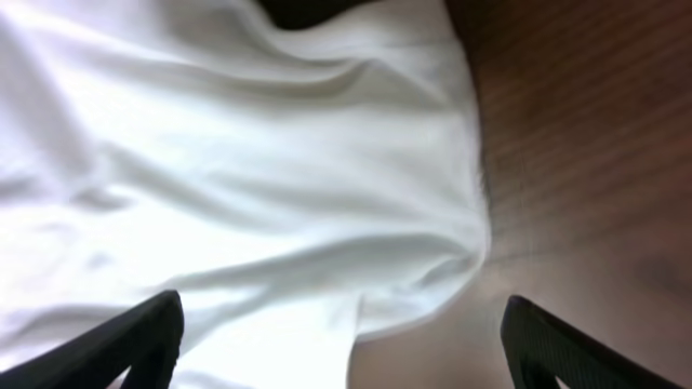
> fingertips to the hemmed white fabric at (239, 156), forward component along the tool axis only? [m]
0.084 metres
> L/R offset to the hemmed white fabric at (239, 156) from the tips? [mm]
left: 49 millimetres
